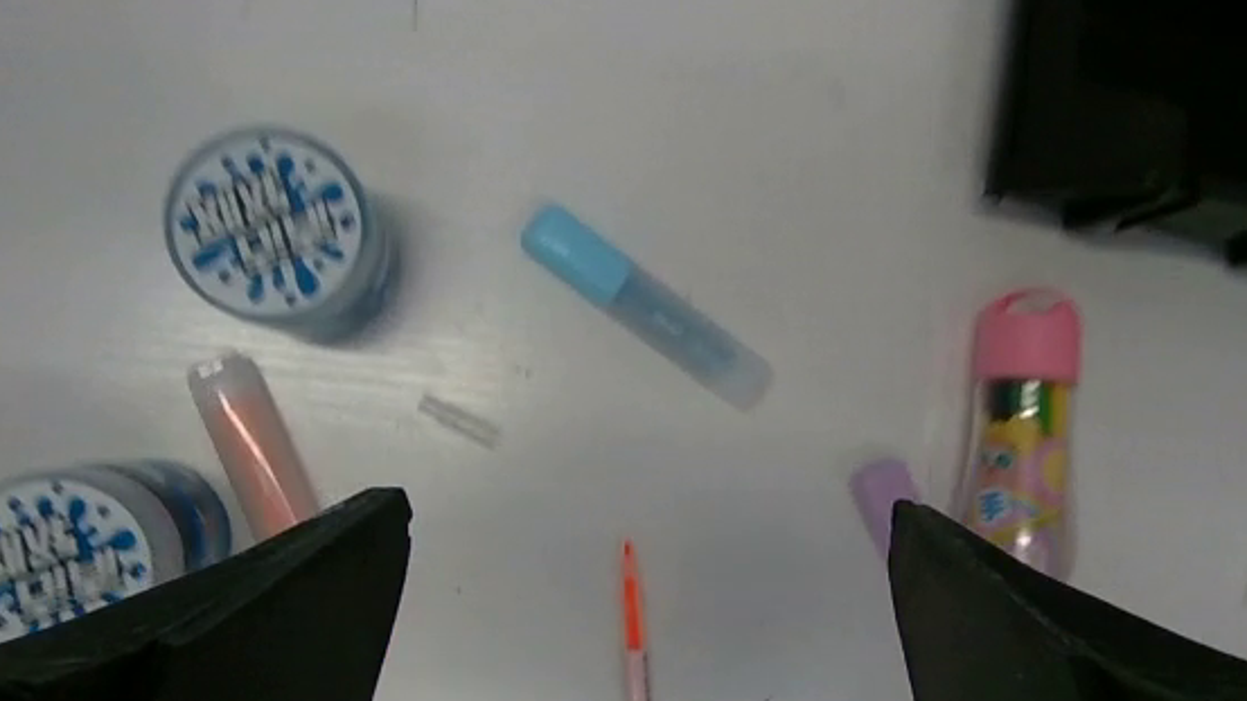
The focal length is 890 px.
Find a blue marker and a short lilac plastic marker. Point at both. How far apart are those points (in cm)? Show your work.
Blue marker: pixel (560, 242), depth ≈ 35.4 cm
Short lilac plastic marker: pixel (882, 483), depth ≈ 37.7 cm
Gap across the image ≈ 16.6 cm
Depth gap = 37.7 − 35.4 = 2.3 cm
Straight-line distance = √(gap across the image² + depth gap²) = √(16.6² + 2.3²) = 16.8 cm
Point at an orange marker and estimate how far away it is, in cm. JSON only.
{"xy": [637, 641], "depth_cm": 37.2}
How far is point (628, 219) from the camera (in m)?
0.37
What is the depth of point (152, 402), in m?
0.34
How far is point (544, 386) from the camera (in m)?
0.37
